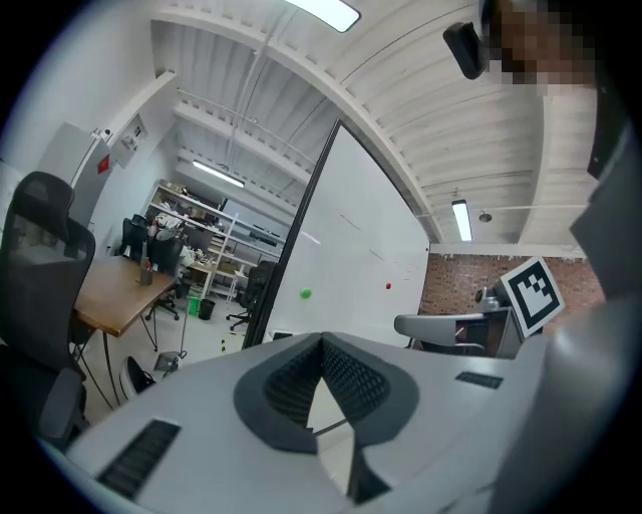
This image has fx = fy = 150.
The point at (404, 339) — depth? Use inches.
About 40.5 inches
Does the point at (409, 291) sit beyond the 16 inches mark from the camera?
Yep
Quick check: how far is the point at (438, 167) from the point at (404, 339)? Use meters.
About 2.447 meters
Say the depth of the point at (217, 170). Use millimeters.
About 2789 millimeters
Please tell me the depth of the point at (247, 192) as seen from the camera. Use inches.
About 166.3 inches
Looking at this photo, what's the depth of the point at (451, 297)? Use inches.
About 116.2 inches
